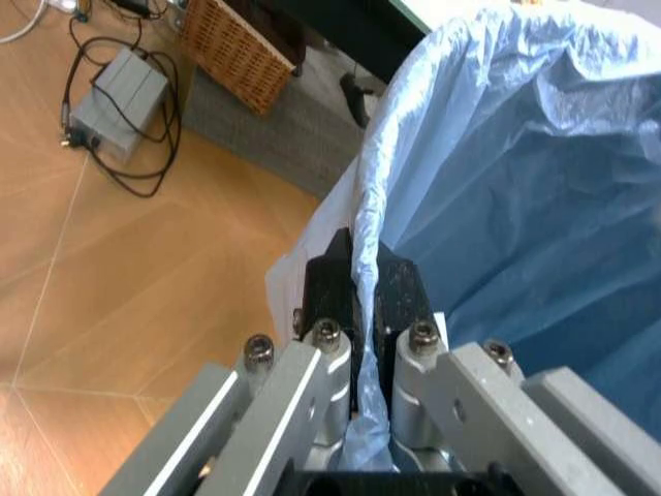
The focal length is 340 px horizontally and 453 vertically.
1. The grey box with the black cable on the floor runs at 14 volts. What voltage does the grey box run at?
The grey box runs at 14 volts.
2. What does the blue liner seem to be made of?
It seems to be made of thin plastic.
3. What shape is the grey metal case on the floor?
Rectangular
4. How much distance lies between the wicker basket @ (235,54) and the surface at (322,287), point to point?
About 96.7 centimetres
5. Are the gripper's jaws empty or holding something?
Holding something
